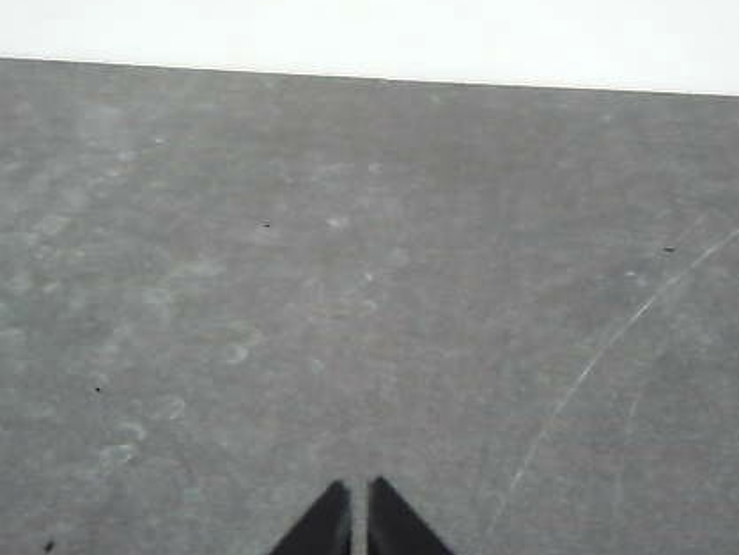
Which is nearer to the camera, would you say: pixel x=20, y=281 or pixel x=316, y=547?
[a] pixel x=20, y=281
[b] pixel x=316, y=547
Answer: b
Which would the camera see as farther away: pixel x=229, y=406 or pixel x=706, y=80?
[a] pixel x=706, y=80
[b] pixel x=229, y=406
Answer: a
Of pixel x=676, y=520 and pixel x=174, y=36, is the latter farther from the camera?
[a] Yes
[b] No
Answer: a
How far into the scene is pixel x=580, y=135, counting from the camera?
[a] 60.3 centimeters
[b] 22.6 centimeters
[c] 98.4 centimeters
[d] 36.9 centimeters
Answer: a
